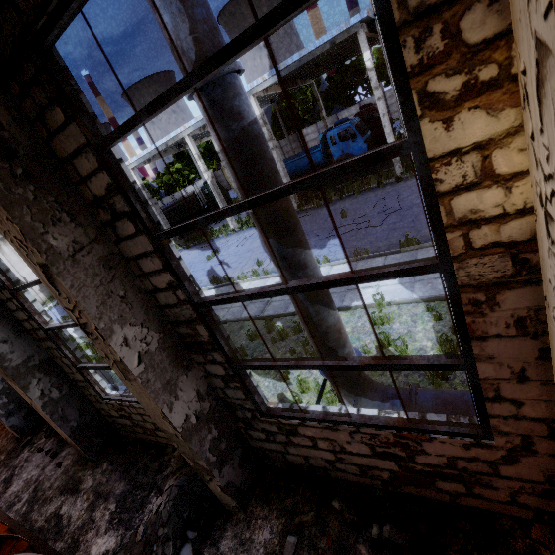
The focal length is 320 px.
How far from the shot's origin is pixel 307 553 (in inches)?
167

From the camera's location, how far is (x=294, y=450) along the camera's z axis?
4.92m

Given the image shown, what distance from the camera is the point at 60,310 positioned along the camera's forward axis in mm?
27046

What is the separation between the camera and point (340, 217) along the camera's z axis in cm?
1698

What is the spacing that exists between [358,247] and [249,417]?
9.47m

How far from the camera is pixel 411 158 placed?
19.8 metres

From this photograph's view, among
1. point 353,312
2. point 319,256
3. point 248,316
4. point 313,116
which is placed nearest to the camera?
point 353,312

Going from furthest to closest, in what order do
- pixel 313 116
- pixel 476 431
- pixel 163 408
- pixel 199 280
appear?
pixel 313 116 > pixel 199 280 > pixel 163 408 > pixel 476 431

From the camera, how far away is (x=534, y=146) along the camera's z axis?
1741 millimetres

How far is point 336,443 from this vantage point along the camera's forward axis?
14.3ft

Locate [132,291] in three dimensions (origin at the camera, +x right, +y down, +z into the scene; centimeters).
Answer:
(-186, 18, 399)

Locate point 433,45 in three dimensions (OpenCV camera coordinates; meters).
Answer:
(0.87, -1.31, 1.84)

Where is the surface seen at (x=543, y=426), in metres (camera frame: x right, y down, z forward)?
(2.36, 1.33, 2.96)

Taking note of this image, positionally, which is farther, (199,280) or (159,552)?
(199,280)

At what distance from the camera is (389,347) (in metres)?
7.53

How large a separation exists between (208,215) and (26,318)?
5.71 meters

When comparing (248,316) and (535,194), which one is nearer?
(535,194)

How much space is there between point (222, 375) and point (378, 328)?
485cm

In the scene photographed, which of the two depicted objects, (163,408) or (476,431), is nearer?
(476,431)

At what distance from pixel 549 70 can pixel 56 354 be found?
842 cm

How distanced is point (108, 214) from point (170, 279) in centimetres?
104

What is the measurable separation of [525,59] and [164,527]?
6924 millimetres

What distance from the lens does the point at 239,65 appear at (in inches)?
136
